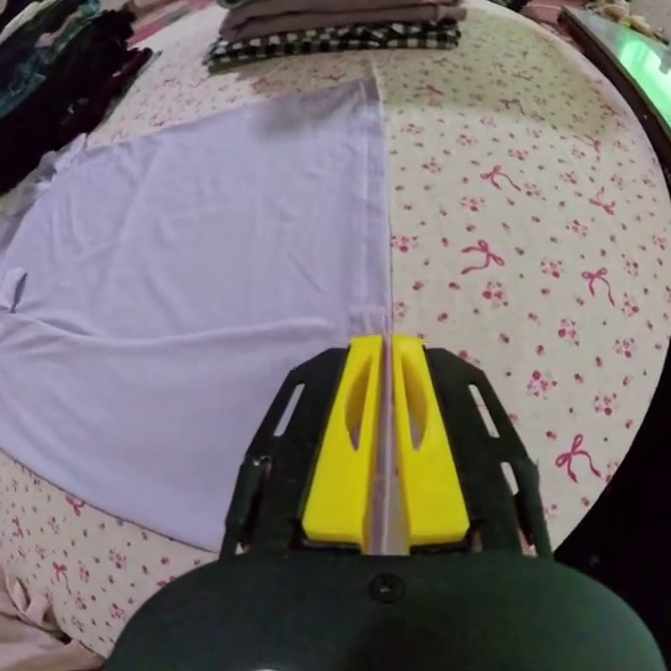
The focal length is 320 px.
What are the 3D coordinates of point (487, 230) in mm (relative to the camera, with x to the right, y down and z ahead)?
(128, -92, 246)

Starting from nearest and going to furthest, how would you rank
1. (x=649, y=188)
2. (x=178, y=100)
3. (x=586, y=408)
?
(x=586, y=408), (x=649, y=188), (x=178, y=100)

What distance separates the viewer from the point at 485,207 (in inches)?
10.01

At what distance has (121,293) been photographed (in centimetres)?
29.7

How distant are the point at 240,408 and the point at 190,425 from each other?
4.7 cm

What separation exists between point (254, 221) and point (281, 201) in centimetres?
3.3

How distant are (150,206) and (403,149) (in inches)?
11.54

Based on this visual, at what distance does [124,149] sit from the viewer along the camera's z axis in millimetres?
407

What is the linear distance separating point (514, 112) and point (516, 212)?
177 mm

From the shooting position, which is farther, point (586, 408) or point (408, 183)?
point (408, 183)

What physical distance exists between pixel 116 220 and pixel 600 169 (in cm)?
57.8

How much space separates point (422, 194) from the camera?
0.886 ft

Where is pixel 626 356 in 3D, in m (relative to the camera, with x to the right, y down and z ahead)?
(0.233, 0.016, 0.189)

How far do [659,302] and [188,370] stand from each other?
0.423 meters

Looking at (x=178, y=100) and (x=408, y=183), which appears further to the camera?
(x=178, y=100)

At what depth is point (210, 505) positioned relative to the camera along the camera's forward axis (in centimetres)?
21.5

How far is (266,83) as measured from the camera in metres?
0.391

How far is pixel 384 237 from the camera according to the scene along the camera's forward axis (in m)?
0.260

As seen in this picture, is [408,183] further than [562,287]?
Yes

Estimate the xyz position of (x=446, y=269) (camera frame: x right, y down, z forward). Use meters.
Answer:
(0.087, -0.053, 0.241)

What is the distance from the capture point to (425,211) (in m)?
0.263

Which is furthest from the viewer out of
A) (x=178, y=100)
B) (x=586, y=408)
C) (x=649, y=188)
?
(x=178, y=100)

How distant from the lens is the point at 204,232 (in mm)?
299
